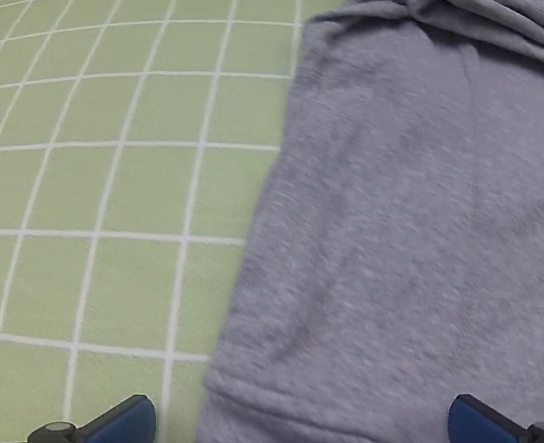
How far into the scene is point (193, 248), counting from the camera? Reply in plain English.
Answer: Relative to the camera, point (193, 248) sits at a depth of 16.4 centimetres.
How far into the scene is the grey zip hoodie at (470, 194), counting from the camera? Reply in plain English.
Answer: Relative to the camera, the grey zip hoodie at (470, 194) sits at a depth of 17.1 centimetres.
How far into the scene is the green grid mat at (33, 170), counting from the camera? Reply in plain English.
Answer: Relative to the camera, the green grid mat at (33, 170) sits at a depth of 18.1 centimetres.
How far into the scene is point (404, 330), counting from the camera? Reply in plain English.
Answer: Relative to the camera, point (404, 330) sits at a depth of 14.7 centimetres.
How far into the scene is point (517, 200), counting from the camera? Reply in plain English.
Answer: Relative to the camera, point (517, 200) sits at a depth of 17.0 centimetres.
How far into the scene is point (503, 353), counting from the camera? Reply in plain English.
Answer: Relative to the camera, point (503, 353) sits at a depth of 14.4 centimetres.
